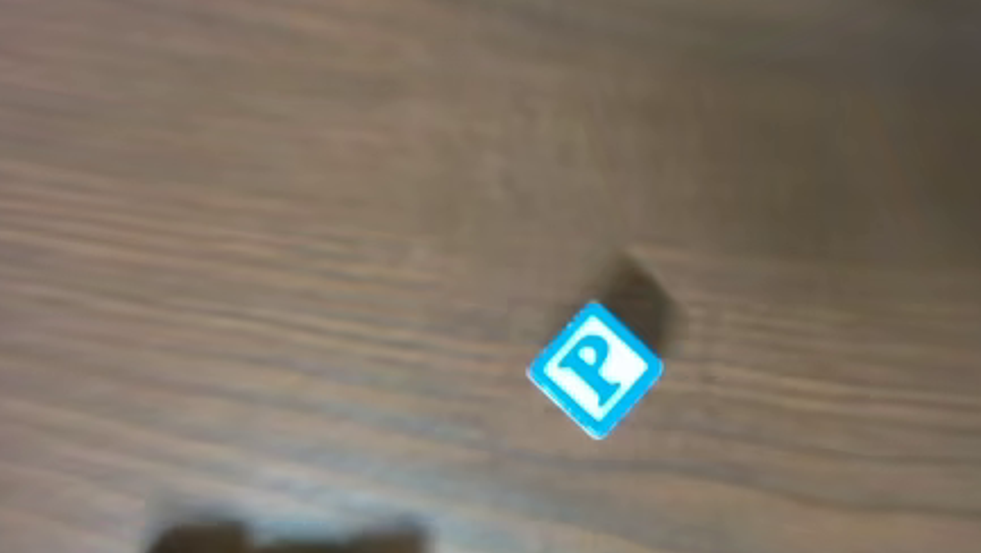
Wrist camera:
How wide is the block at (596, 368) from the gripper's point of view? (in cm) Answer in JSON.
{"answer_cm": 2.9}
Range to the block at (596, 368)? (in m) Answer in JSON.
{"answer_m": 0.217}
